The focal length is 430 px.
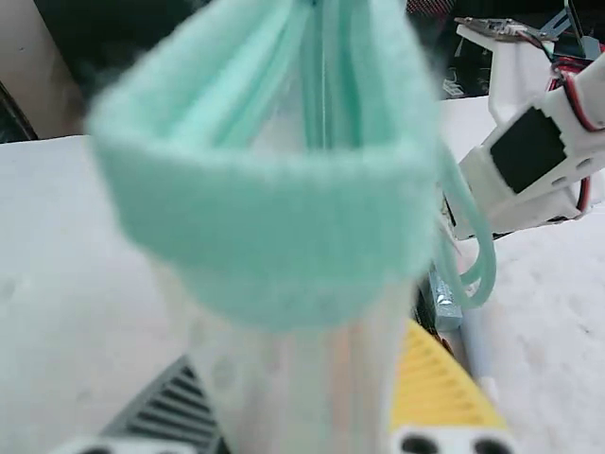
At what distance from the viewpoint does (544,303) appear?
0.281m

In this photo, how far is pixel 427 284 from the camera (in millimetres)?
276

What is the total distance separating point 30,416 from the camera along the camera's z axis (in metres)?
0.228

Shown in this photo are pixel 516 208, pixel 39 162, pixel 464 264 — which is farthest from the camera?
pixel 39 162

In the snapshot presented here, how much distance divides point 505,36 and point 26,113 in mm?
1002

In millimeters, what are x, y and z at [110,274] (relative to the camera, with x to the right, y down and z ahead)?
(-135, 34, 302)

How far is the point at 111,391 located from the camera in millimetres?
239

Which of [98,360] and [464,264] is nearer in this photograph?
[98,360]

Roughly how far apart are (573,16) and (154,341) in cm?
165.1

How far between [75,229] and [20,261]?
0.043 meters

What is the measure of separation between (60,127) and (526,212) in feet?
3.805

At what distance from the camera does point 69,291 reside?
29.1 cm

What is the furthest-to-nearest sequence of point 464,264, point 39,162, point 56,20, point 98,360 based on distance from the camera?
point 56,20 > point 39,162 > point 464,264 > point 98,360

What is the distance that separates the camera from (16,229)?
0.337 m

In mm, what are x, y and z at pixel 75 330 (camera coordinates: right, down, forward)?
(-142, 65, 268)

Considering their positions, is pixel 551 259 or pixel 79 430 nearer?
pixel 79 430

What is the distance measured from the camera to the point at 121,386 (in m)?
0.241

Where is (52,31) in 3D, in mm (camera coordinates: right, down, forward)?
(-683, -532, 1169)

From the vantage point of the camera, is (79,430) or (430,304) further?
(430,304)

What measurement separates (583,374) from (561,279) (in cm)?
7.3

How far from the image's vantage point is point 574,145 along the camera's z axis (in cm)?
17.8

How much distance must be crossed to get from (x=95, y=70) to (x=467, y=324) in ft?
4.337

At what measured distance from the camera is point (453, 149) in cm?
41.5
